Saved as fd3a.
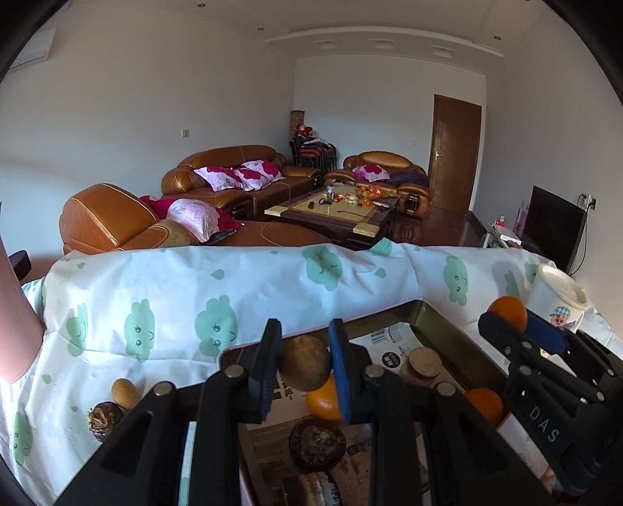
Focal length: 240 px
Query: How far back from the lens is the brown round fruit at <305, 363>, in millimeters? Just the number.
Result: 99
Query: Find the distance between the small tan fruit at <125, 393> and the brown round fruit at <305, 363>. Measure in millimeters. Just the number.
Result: 165
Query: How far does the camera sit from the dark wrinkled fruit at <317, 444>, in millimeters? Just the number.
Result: 119
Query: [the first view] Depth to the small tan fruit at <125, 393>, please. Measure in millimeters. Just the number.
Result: 133
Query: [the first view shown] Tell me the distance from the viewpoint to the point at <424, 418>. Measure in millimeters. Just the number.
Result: 62
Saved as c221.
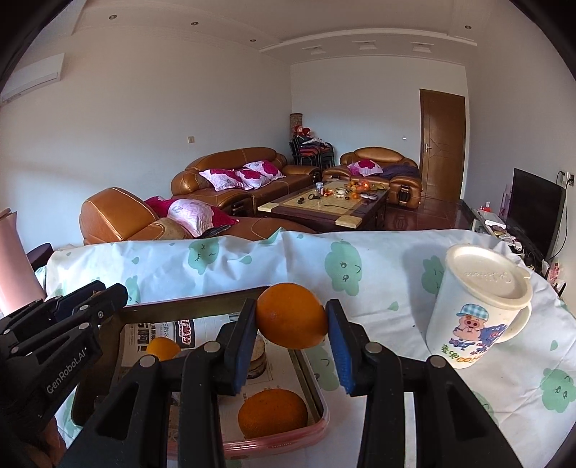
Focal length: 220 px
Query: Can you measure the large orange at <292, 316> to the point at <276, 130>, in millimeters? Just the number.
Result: 4342
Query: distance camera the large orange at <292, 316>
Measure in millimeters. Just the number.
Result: 101
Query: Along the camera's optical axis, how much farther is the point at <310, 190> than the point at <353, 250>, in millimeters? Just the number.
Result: 1783
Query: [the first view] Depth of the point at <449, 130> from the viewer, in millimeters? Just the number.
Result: 3048
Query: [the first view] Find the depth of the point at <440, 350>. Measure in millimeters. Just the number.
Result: 202
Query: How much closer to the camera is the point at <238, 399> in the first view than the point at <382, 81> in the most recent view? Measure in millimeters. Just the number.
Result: 2900
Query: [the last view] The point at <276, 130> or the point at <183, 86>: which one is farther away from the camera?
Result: point at <276, 130>
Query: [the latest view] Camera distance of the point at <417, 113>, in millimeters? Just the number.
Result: 2962
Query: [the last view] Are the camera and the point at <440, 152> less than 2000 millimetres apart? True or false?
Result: False
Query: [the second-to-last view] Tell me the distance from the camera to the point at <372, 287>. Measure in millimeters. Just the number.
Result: 238
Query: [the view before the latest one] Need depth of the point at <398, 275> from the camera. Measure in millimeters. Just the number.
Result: 248
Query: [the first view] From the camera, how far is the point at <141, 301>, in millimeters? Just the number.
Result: 213
